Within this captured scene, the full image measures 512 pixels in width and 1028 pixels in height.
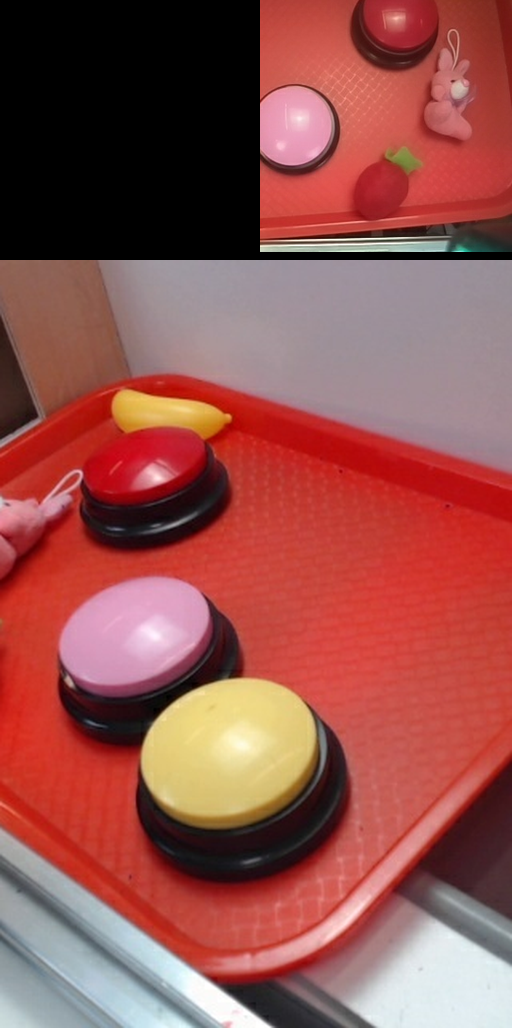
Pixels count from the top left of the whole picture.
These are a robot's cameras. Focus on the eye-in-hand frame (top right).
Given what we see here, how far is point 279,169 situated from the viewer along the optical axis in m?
0.30

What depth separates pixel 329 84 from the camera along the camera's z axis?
0.33 meters

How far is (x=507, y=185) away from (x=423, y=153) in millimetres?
96

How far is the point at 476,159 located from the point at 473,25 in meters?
0.15

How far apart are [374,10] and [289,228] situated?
227 mm

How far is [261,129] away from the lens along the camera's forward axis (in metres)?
0.28

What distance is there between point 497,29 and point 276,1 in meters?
0.24

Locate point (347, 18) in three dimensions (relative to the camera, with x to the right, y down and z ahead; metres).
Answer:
(-0.042, -0.117, 0.350)

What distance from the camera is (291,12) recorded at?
0.34 metres

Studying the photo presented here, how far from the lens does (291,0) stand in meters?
0.34

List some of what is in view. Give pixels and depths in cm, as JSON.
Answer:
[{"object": "small pink plush animal", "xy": [449, 98], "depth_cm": 31.0}, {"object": "red strawberry plush", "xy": [381, 188], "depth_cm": 28.4}, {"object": "pink button", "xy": [294, 126], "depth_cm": 28.8}, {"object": "red button", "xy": [397, 20], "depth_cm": 31.3}]

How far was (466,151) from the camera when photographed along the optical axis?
0.34 metres

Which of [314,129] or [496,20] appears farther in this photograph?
[496,20]

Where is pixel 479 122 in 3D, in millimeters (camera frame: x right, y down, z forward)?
(98, -4, 348)

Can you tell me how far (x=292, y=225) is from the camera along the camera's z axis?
0.948ft

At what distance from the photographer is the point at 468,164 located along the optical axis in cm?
33.8
